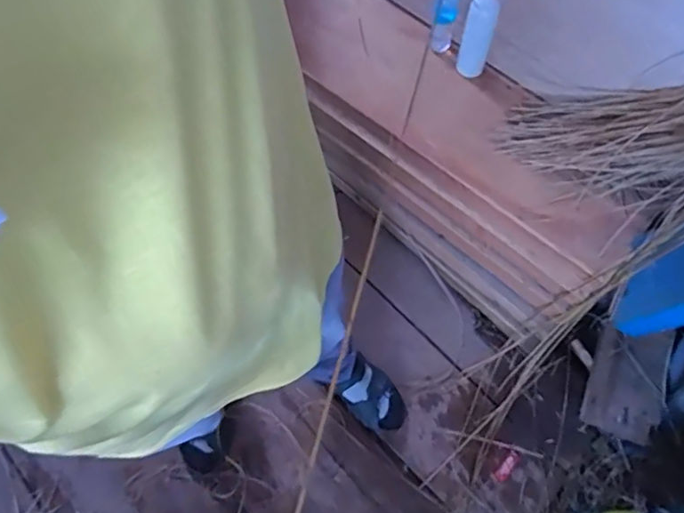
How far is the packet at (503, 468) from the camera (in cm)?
118.9
